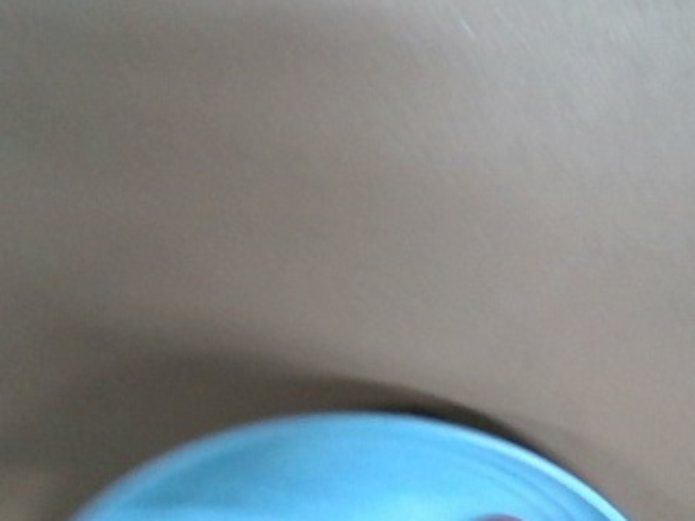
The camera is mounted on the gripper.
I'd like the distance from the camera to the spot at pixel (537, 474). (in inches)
8.6
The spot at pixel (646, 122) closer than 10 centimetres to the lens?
no
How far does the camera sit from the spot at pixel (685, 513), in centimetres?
23.6
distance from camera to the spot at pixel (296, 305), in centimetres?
22.2
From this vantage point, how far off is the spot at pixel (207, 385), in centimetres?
22.8
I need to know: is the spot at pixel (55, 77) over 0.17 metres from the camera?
yes
